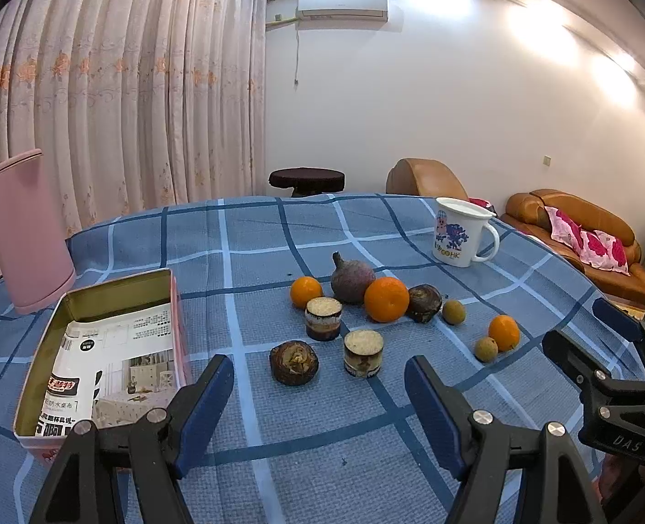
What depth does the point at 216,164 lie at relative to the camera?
1841 millimetres

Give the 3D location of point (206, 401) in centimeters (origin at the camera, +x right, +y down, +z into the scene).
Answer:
(-3.8, 4.5, 7.8)

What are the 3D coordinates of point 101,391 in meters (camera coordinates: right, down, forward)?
(-0.193, 0.108, 0.168)

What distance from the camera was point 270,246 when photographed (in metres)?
0.438

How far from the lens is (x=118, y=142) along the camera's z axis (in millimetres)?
930

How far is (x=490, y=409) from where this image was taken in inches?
7.14

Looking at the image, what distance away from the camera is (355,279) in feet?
0.965

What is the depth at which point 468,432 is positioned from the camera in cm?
6.2

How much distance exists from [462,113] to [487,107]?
285 millimetres

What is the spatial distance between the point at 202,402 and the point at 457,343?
0.833ft

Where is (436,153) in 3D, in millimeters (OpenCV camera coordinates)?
(1061, -1028, 2340)

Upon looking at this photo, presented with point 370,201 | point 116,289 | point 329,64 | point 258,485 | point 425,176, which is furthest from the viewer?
point 329,64

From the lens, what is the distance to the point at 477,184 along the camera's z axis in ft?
7.708

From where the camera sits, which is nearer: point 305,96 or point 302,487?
point 302,487

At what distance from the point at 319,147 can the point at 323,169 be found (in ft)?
0.921

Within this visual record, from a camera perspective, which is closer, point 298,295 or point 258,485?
point 258,485

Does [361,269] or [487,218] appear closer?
[361,269]

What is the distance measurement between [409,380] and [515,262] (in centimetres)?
41.7

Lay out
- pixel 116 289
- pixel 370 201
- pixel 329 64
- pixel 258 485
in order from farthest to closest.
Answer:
pixel 329 64, pixel 370 201, pixel 116 289, pixel 258 485

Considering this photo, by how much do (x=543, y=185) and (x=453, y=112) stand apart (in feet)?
3.906

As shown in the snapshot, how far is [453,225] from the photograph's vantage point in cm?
40.0

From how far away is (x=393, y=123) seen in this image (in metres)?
2.309

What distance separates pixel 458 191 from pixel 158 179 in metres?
1.571
